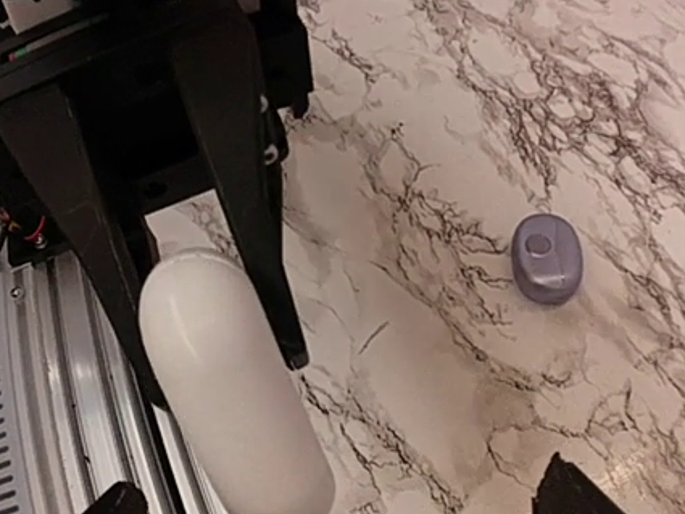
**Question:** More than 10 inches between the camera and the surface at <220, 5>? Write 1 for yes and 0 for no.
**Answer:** 0

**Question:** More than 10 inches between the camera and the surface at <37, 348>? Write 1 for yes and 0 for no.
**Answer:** 1

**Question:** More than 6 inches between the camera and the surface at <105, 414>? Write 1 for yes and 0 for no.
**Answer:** 1

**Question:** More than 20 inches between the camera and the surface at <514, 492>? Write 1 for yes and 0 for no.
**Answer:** 0

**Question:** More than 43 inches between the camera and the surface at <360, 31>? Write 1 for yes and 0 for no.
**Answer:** 0

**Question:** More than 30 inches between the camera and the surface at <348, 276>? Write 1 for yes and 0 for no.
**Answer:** 0

